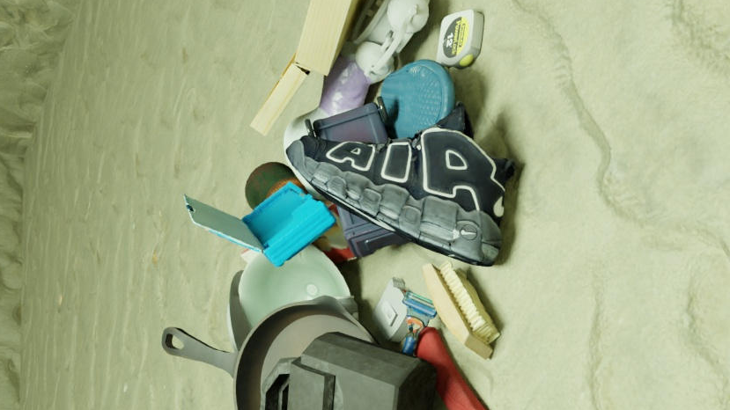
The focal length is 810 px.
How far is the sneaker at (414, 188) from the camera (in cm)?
84.0
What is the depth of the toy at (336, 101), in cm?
109.7
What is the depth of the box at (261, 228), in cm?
101.3
